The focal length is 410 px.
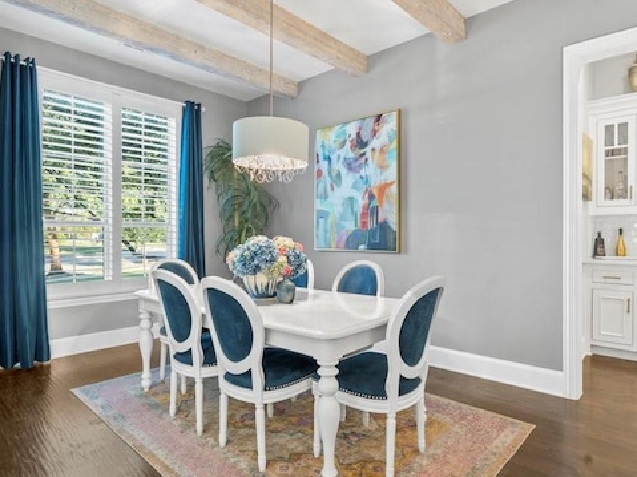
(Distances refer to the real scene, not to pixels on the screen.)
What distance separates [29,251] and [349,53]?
11.1 feet

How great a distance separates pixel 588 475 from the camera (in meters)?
1.98

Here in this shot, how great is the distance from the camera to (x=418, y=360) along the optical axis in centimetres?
206

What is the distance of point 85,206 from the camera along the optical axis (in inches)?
160

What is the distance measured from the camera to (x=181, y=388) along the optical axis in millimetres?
3035

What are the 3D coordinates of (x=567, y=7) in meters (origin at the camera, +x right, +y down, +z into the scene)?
(1.78, -1.65, 2.91)

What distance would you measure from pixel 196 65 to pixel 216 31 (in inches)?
16.4

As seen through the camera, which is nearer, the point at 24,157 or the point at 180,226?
the point at 24,157

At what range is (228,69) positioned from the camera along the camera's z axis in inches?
161

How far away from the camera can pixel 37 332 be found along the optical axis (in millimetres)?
3669

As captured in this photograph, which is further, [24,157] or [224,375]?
[24,157]

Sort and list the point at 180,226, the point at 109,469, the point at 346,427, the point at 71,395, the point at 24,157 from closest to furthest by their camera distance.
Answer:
the point at 109,469 < the point at 346,427 < the point at 71,395 < the point at 24,157 < the point at 180,226

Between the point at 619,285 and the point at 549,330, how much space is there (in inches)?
54.2

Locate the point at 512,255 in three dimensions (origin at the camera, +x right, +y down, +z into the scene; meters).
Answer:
(1.51, 0.13, 3.18)

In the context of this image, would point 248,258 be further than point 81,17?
No

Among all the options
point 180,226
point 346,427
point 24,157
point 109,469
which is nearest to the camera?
point 109,469

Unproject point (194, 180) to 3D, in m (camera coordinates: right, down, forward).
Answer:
(-1.42, -0.67, 4.76)

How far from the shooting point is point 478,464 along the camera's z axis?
2.06m

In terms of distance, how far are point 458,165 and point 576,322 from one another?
4.90 feet

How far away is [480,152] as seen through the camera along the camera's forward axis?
3.33 m

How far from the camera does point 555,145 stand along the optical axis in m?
2.96

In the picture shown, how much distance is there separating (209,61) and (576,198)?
3.37 meters

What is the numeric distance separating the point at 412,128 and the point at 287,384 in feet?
8.57
